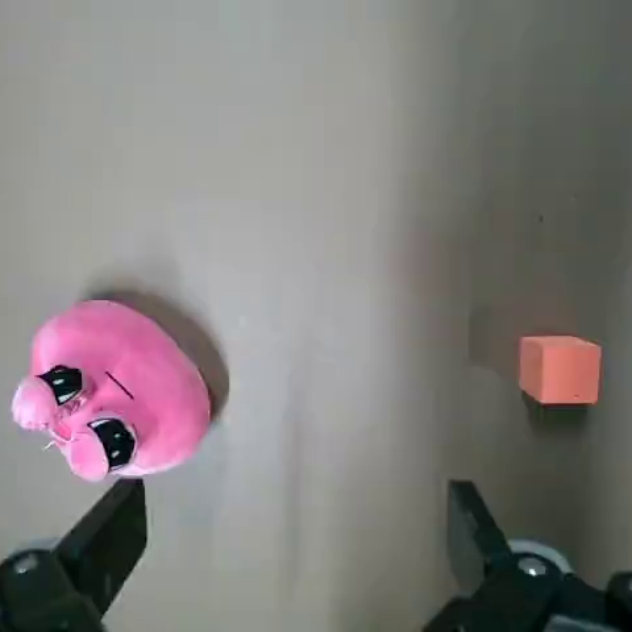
Horizontal alignment with the orange foam square block requires moving which way, left or right?
(A) right
(B) left
Answer: A
How far to go forward till I'm level with the orange foam square block?
(A) 37.1 cm
(B) 67.4 cm
(C) 20.4 cm
Answer: A
